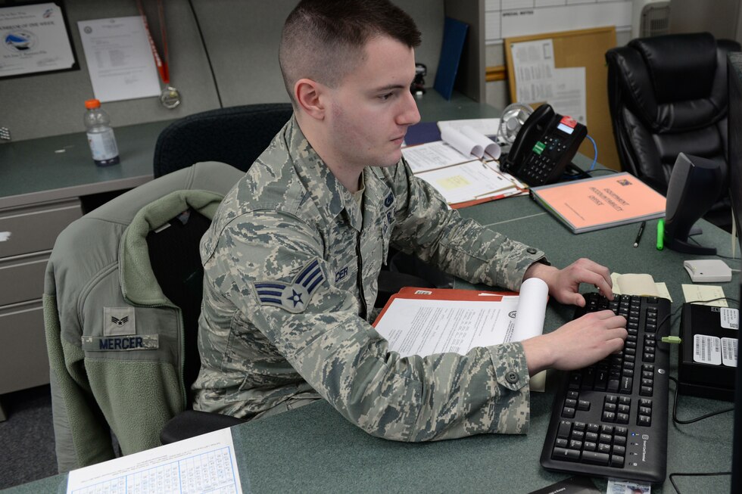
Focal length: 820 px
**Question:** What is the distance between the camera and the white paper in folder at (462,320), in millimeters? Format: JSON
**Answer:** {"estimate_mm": 1239}

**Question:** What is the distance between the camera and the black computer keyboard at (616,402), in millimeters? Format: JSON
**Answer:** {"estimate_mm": 1025}

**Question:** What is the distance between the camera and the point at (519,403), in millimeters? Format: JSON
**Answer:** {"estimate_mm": 1026}

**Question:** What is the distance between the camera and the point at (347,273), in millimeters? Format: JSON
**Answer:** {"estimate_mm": 1284}

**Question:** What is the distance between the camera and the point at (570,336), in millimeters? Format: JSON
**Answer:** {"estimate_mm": 1084}

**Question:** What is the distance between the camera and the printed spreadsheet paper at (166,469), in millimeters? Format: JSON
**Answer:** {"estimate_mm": 995}

